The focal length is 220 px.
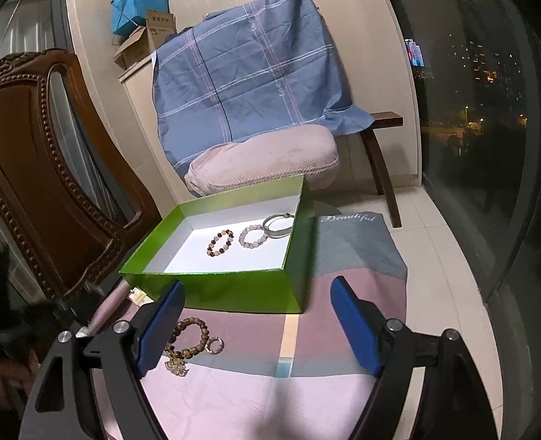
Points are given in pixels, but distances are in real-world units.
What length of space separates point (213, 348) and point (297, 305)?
0.111 m

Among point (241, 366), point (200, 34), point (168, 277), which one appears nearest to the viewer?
point (241, 366)

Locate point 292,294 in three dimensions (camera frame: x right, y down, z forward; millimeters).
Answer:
(22, 74, 213)

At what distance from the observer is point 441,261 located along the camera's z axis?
66.7cm

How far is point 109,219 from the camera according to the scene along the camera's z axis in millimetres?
344

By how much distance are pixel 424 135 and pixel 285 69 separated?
787 millimetres

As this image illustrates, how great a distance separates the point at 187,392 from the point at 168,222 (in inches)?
12.83

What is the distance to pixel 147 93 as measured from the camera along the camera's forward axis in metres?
1.084

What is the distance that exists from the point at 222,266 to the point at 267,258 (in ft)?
0.249

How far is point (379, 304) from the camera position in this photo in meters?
0.211

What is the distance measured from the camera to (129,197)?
0.408m

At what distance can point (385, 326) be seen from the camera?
70 millimetres

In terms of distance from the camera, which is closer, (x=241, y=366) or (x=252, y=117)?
(x=241, y=366)

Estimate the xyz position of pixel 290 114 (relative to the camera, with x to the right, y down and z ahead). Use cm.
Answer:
(9.5, -49.2, 96.5)

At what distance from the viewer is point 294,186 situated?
37.1 cm

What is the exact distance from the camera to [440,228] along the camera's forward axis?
0.798 m

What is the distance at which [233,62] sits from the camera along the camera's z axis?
2.863ft

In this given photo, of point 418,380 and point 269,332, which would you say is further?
point 418,380

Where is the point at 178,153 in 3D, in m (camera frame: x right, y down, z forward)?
(-0.458, -0.332, 1.020)

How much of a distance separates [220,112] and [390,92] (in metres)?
0.848

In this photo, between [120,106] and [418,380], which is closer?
[418,380]

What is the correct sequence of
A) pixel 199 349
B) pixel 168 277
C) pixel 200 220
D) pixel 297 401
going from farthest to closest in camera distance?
pixel 200 220 > pixel 168 277 > pixel 199 349 > pixel 297 401

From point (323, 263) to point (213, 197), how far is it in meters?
0.248
